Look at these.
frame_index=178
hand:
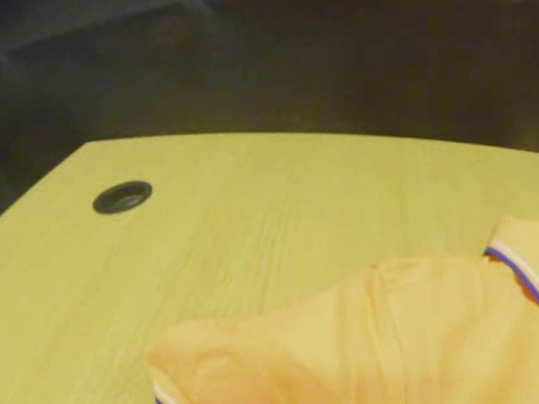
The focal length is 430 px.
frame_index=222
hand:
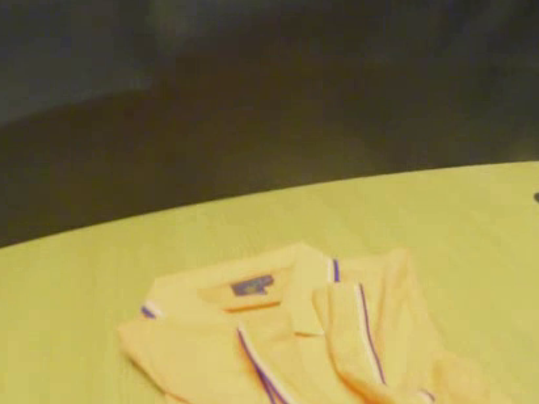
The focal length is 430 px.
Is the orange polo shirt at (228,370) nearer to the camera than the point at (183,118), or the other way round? orange polo shirt at (228,370)
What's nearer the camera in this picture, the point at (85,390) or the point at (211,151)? point at (85,390)
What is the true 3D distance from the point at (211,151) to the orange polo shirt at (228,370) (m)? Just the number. 0.285
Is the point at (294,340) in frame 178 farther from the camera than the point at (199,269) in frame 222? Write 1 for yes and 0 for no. 0
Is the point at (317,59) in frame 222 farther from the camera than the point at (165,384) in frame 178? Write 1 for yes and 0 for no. 1
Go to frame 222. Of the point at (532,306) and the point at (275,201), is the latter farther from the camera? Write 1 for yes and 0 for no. 1
